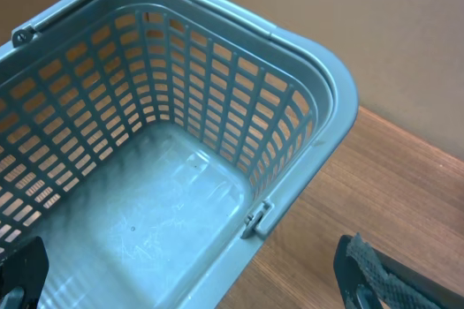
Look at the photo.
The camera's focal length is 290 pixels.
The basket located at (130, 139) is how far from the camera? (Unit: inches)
19.6
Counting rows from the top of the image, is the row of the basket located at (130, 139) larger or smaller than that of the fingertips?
smaller
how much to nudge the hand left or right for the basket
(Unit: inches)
left 4.3
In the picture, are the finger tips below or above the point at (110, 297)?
above
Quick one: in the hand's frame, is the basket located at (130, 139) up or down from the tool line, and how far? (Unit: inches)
down 5.1
